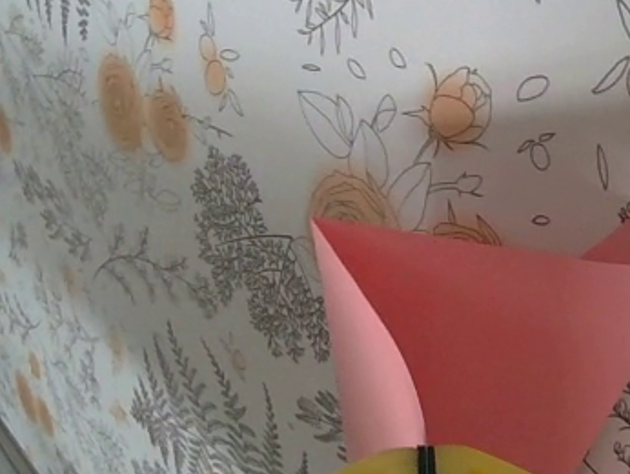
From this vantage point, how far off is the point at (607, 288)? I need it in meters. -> 0.121m
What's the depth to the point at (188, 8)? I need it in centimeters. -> 24.0cm
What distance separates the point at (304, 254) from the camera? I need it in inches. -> 8.6in
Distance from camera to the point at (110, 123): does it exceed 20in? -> no
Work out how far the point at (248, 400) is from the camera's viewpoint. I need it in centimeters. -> 27.2cm
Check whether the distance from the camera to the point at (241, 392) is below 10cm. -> no
